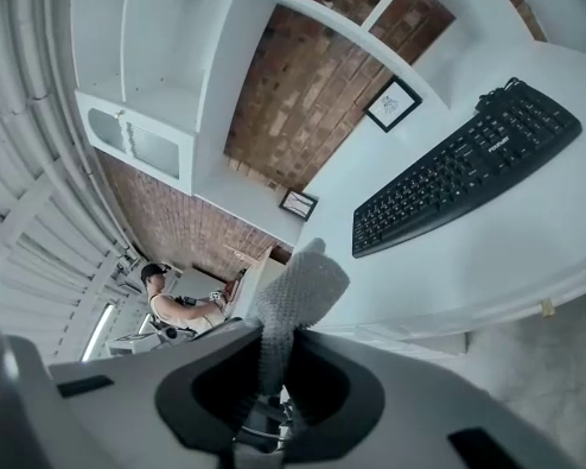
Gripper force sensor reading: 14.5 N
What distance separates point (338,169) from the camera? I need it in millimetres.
712 millimetres

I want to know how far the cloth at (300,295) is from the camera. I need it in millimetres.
100 millimetres

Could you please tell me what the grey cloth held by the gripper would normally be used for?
A cloth like this is normally used for wiping and cleaning surfaces.

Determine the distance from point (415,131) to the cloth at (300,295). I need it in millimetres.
524 millimetres

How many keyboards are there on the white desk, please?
One keyboard

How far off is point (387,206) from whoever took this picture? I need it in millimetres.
349 millimetres

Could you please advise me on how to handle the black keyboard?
Lift it gently with support along its length, and avoid pressing on the keys or pulling its cable.

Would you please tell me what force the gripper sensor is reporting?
The gripper force sensor is reporting 14.5 N.

